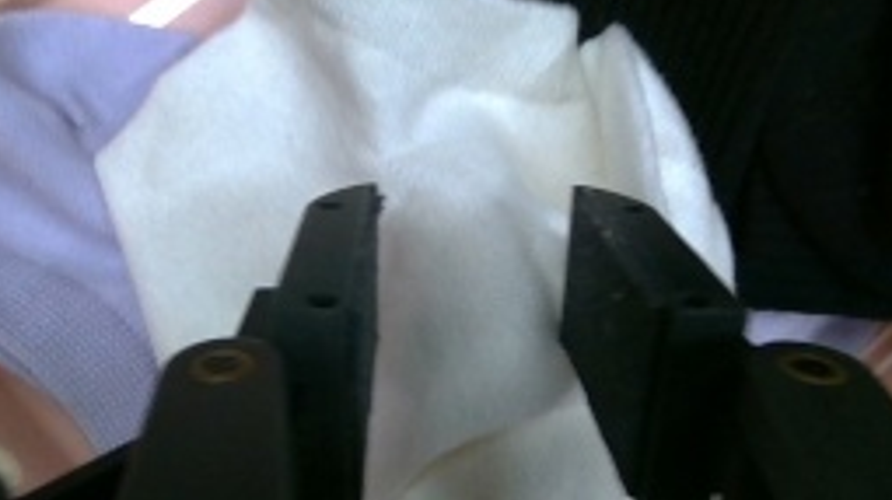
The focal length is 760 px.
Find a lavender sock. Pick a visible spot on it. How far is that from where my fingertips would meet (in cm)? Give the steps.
Where the fingertips would meet: pixel (491, 265), depth ≈ 11.2 cm
Lavender sock: pixel (33, 183), depth ≈ 13.3 cm
Ahead = object depth − fingertip depth = 13.3 − 11.2 = 2.1 cm
Right of the fingertips ≈ -7.9 cm
Down from the fingertips ≈ -1.4 cm
Distance = √(ahead² + right² + down²) = √(2.1² + (-7.9)² + (-1.4)²) = 8.3 cm
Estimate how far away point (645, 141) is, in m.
0.120
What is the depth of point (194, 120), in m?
0.128
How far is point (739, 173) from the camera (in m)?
0.133
